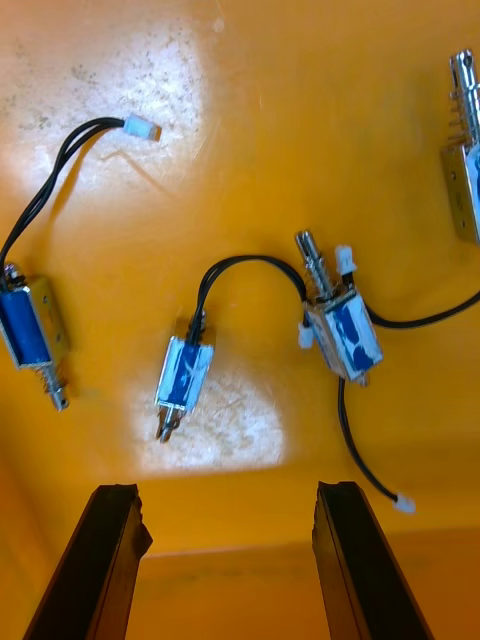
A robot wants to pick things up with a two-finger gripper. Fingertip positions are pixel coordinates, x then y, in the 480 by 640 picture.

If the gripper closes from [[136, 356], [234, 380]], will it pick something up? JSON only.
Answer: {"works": true}

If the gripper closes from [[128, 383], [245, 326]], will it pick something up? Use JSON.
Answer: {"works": true}

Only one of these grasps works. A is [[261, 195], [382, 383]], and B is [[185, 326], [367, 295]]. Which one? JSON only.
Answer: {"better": "A", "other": "blocked"}

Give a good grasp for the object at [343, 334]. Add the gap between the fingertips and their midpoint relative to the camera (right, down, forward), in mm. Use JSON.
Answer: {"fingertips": [[261, 320], [393, 277]], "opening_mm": 47, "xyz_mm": [33, -4, 136]}

